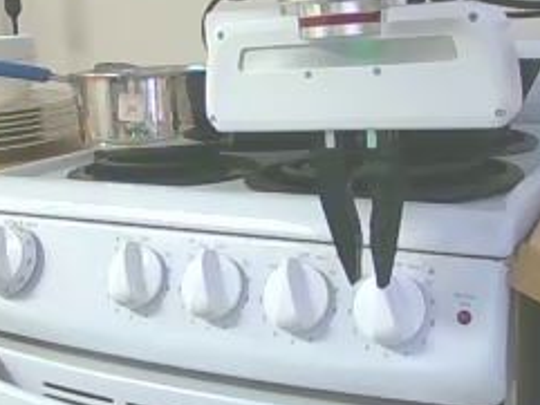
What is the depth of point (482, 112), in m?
0.498
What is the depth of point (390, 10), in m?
0.507
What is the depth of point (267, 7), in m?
0.573
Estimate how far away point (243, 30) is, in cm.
56.7
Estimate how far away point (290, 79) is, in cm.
55.5
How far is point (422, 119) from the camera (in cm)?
51.6
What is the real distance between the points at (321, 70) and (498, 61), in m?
0.108
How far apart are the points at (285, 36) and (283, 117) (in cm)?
5.1
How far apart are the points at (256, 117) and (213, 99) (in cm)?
3.3
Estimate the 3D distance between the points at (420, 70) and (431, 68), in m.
0.007
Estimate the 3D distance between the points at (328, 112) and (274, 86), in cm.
4.0
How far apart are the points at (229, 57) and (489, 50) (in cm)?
16.8
